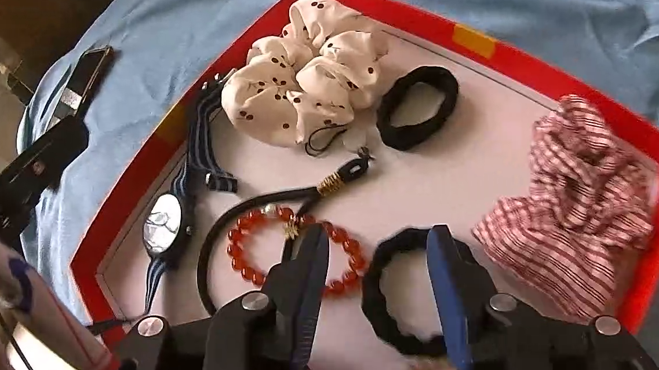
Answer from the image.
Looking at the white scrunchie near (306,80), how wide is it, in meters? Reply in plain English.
To grasp the white scrunchie near (306,80), the gripper must open about 0.090 m.
